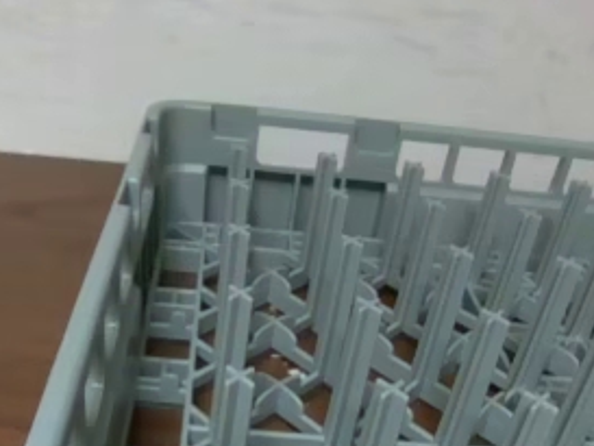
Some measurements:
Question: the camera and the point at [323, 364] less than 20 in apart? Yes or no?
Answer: Yes

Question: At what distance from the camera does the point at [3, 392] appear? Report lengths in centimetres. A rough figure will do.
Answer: 33 cm

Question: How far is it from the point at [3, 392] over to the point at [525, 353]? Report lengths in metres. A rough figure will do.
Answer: 0.27 m

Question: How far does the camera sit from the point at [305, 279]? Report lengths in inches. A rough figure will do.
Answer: 18 in

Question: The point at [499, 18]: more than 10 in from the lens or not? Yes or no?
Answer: Yes

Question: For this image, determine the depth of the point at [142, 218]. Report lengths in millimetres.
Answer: 362 mm

